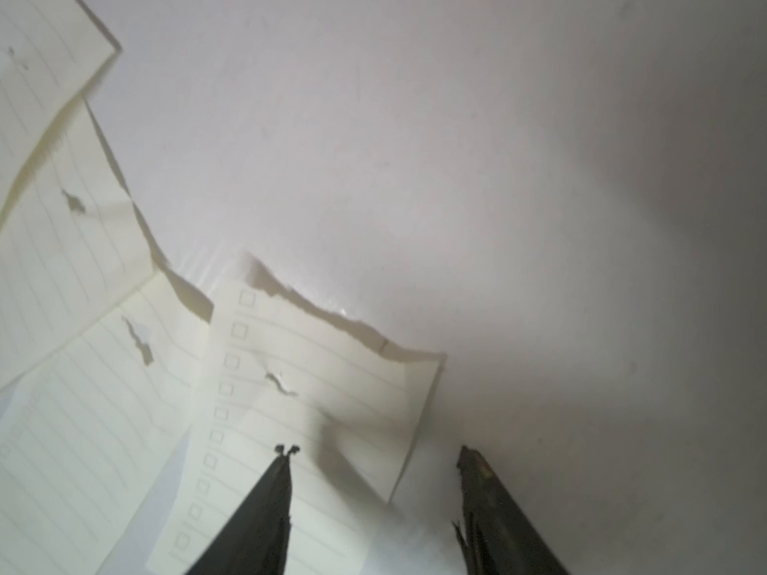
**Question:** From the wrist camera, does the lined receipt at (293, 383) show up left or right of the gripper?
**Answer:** Left

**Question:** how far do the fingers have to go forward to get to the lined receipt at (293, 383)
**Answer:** 2 centimeters

